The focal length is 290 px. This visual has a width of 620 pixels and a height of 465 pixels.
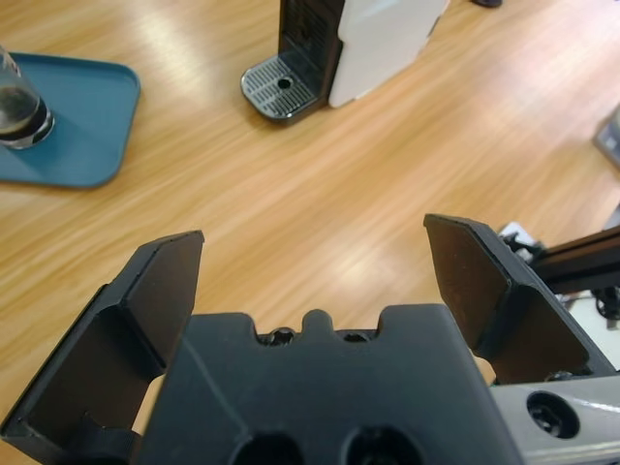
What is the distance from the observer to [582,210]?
426 mm

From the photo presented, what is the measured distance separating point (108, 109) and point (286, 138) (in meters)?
0.213

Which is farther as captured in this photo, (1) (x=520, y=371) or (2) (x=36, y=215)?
(2) (x=36, y=215)

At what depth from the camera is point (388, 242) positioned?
1.167 feet

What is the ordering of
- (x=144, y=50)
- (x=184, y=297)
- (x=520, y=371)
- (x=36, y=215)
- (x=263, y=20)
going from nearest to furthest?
(x=520, y=371)
(x=184, y=297)
(x=36, y=215)
(x=144, y=50)
(x=263, y=20)

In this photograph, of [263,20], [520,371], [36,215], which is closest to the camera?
[520,371]

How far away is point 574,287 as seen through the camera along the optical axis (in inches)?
11.40

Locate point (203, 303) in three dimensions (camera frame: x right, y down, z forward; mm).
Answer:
(-117, 55, 301)

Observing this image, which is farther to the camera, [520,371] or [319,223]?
[319,223]

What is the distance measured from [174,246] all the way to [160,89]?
14.22 inches

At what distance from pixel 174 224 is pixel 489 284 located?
316mm

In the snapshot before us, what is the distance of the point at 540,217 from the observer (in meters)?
0.407

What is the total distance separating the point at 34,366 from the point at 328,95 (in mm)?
429

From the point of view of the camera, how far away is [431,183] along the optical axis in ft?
1.280

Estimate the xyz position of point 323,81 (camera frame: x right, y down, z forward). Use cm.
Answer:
(0.8, -20.4, 34.5)

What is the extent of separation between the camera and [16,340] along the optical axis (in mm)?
263

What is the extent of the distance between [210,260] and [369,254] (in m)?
0.183

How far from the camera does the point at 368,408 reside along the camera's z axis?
0.043 m

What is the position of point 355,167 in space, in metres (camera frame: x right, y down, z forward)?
(0.051, -0.110, 0.377)

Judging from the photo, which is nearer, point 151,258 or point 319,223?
point 151,258

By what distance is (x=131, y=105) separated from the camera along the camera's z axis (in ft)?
1.134

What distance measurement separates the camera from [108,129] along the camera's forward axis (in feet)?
1.092

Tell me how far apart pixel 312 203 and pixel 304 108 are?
0.399ft
